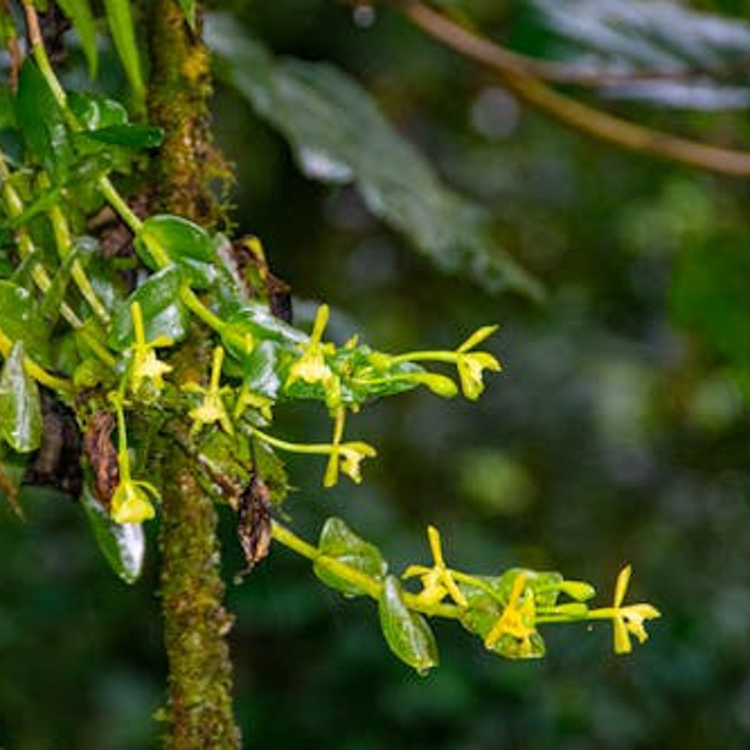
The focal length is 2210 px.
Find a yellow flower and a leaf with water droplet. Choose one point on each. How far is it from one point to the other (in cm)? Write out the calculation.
Yellow flower: pixel (145, 359), depth ≈ 58.2 cm
Leaf with water droplet: pixel (19, 404), depth ≈ 61.4 cm
Gap in the image plane ≈ 3.9 cm
Depth gap = 61.4 - 58.2 = 3.2 cm
Distance = sqrt(gap in the image plane^2 + depth gap^2) = sqrt(3.9^2 + 3.2^2) = 5.0 cm
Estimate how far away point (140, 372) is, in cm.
58.0
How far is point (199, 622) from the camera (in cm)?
65.2
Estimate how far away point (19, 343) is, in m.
0.612
